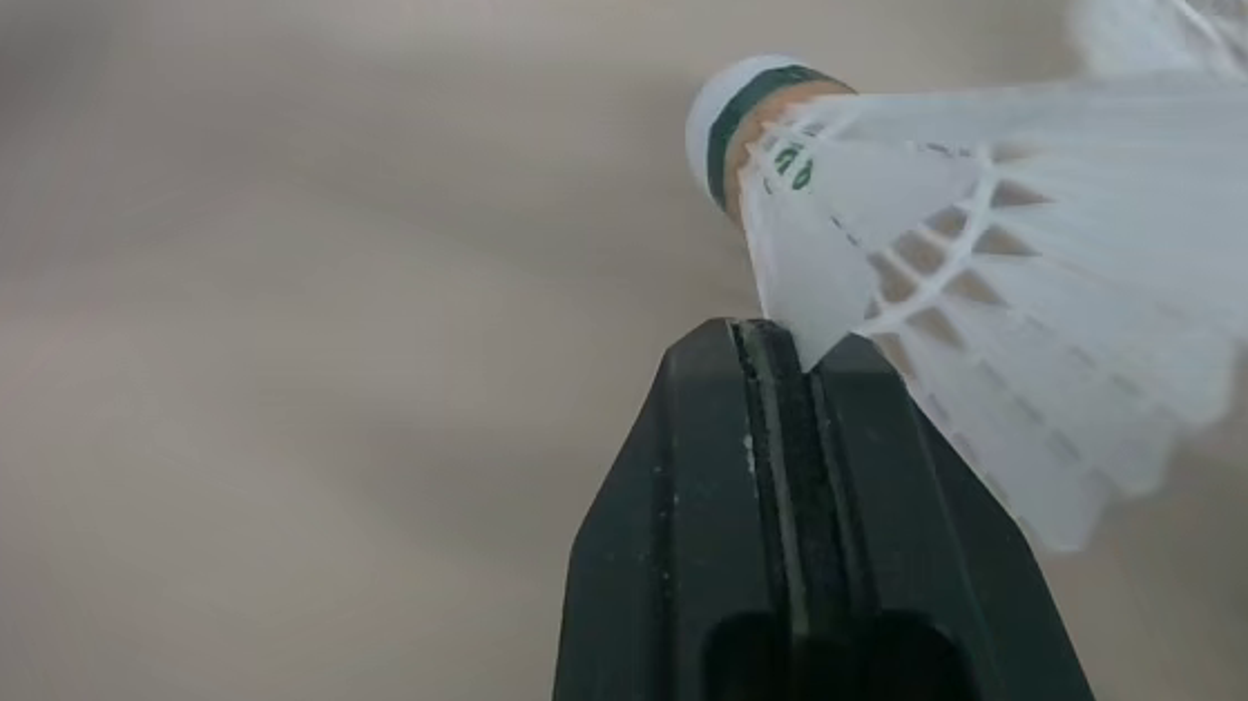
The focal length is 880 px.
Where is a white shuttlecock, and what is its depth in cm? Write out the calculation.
Location: (1059, 253)
Edge pixels: (827, 76), (1231, 378)
Span in pixels = sqrt((1231 - 827)^2 + (378 - 76)^2) = 504 px
Physical span: about 6.7 cm
Distance from the camera = focal length * physical span / span in pixels = 880 * 6.7 / 504 = 11.7 cm
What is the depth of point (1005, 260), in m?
0.12
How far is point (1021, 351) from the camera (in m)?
0.11
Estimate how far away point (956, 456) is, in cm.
6.9
